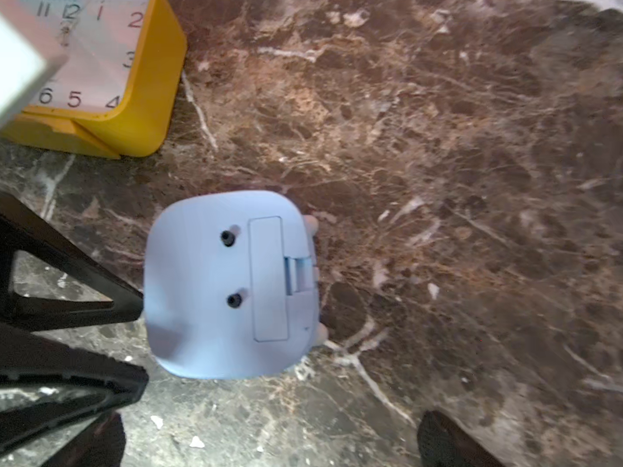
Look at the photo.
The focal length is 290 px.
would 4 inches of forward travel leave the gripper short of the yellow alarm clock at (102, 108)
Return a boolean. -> True
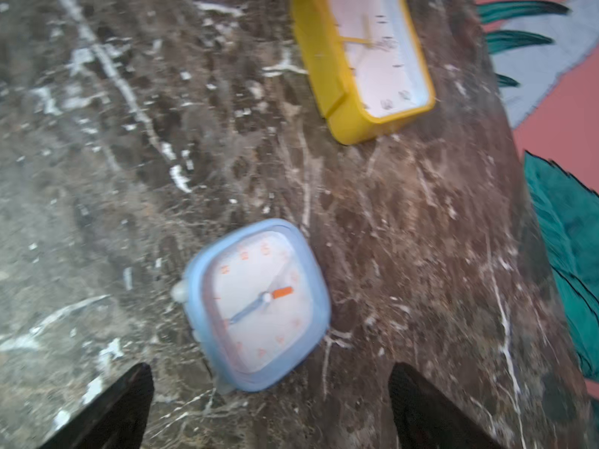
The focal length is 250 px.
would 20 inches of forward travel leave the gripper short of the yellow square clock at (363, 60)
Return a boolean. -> False
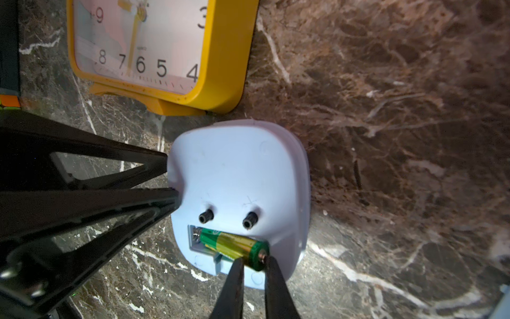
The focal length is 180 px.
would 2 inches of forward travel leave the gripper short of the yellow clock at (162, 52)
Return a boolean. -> True
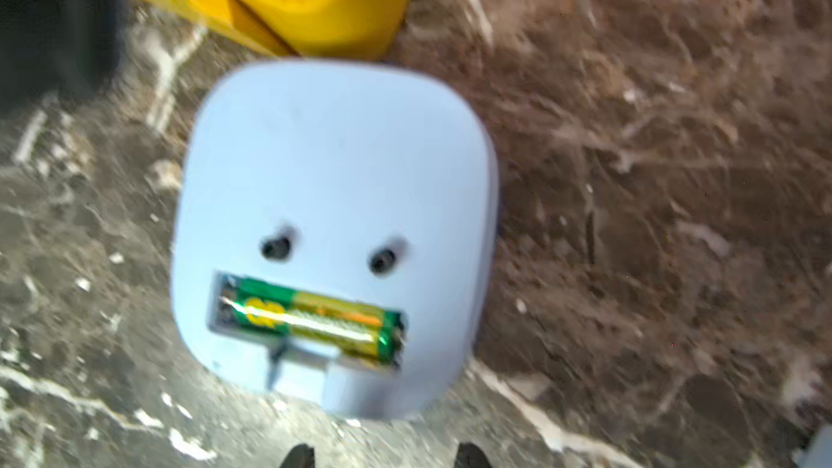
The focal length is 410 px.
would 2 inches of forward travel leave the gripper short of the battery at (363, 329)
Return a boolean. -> False
